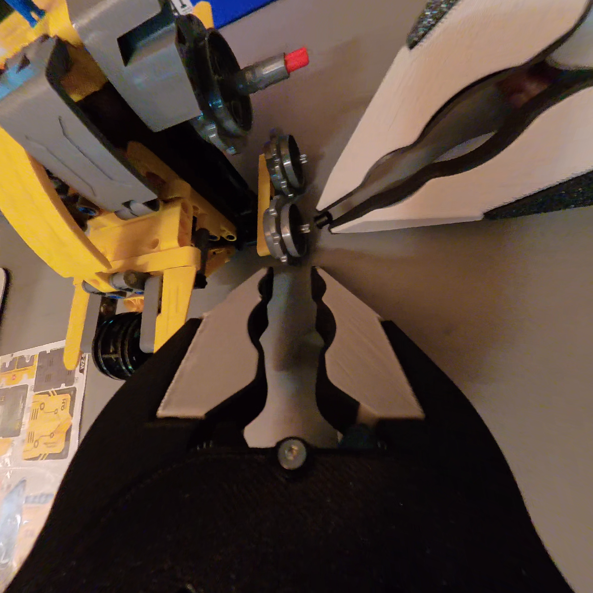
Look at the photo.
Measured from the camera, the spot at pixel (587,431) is 10 cm away.
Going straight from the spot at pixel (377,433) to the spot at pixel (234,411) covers 4 cm.
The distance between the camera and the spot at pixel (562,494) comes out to 10 cm.
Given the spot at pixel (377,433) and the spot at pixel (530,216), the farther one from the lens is the spot at pixel (530,216).
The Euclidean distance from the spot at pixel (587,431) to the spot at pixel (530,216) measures 10 cm.
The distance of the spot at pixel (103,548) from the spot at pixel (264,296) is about 9 cm.
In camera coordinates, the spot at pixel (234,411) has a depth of 7 cm.
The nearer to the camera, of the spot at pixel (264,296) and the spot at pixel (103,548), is the spot at pixel (103,548).
